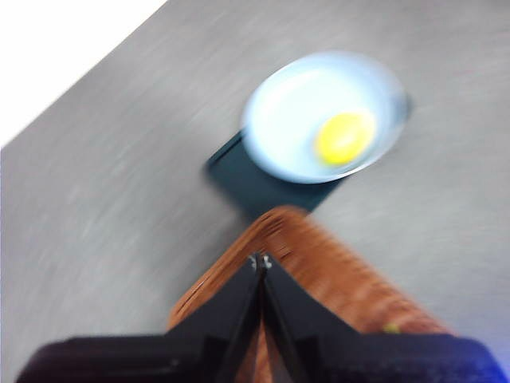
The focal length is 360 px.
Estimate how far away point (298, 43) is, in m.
0.595
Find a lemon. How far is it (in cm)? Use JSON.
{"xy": [345, 137], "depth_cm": 44.9}
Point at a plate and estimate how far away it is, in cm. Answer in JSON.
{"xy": [287, 127], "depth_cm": 52.8}
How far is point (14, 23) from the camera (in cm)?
54.7
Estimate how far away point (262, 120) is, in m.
0.535
